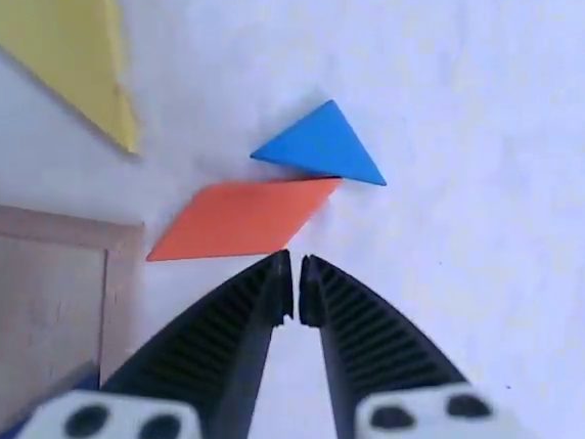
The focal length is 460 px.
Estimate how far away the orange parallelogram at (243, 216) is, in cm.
16.6
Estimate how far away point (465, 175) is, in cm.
16.3
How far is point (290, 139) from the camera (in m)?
0.156
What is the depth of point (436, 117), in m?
0.160
